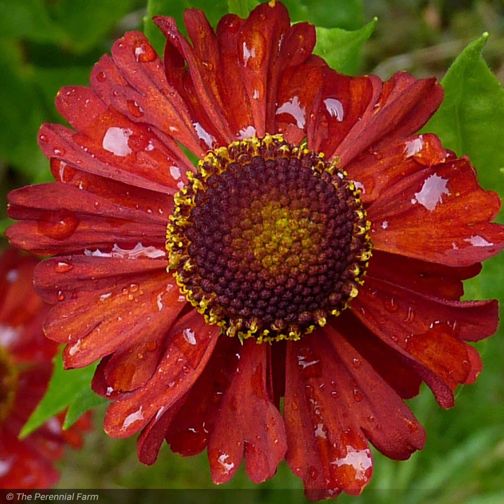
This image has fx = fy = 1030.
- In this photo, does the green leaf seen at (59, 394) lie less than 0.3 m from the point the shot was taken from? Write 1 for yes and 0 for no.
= 1
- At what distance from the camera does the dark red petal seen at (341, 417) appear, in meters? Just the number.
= 0.103
